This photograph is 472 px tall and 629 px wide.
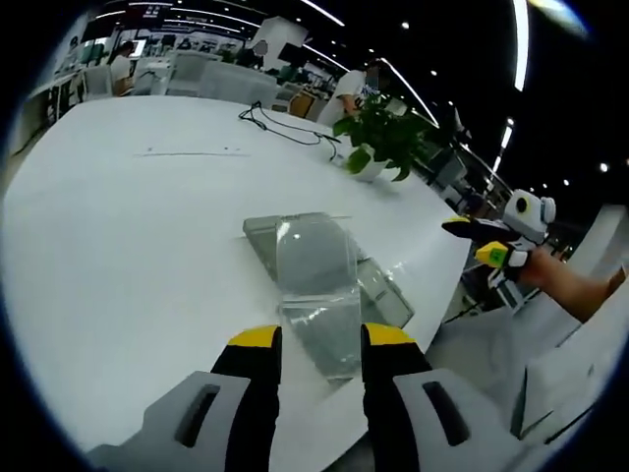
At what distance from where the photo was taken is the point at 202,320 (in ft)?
0.59

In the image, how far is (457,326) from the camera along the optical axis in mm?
321

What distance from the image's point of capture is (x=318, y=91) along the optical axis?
13.587ft

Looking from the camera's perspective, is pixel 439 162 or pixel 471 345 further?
pixel 439 162

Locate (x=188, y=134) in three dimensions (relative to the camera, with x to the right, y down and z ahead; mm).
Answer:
(-348, -269, 425)

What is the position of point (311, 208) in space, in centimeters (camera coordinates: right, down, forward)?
(-1.6, -5.5, 43.3)

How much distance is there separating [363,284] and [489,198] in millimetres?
5621

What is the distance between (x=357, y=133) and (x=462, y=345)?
0.66 m

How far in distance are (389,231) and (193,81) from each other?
5.590 ft

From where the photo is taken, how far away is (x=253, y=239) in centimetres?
25.9

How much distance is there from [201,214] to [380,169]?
649mm

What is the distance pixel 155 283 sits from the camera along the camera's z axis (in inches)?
6.89

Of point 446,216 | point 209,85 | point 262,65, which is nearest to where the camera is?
point 209,85

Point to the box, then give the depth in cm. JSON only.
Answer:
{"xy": [383, 290], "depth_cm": 30.6}

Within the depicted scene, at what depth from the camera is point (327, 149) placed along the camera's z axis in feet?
2.74

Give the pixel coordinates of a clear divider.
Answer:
(316, 295)

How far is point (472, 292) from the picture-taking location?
234.2 centimetres

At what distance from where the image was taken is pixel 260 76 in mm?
880
